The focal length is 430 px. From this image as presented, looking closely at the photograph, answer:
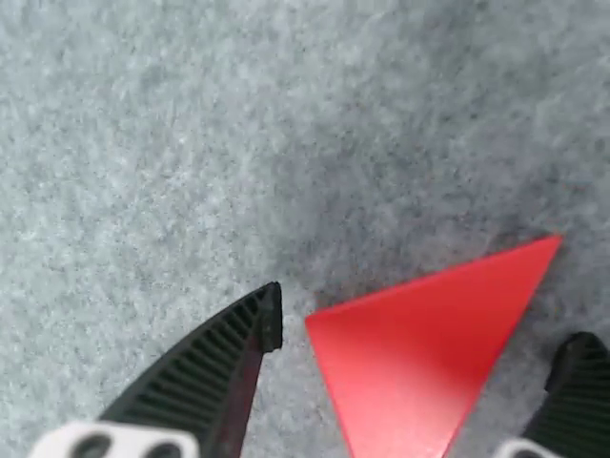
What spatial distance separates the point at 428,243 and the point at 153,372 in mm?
75

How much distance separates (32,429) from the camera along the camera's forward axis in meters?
0.178

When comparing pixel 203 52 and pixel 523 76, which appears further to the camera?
pixel 203 52

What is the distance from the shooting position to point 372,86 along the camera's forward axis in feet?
0.384

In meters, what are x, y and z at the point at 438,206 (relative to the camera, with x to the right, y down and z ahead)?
(0.037, -0.005, 0.116)

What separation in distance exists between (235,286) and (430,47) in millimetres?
89

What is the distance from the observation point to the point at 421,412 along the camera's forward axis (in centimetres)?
11.4

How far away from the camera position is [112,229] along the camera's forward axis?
0.511 ft

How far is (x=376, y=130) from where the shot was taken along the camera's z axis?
4.69 inches

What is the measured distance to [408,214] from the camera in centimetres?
11.9

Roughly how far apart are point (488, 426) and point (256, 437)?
0.223 ft

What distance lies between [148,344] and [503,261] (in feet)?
0.389

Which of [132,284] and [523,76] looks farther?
[132,284]

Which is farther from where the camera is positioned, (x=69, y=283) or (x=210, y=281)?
(x=69, y=283)

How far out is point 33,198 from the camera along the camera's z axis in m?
0.168

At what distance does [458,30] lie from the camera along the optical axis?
0.356ft

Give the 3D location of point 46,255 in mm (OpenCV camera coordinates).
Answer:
(-98, 12, 168)

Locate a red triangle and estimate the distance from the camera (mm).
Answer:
[424, 348], 112 mm
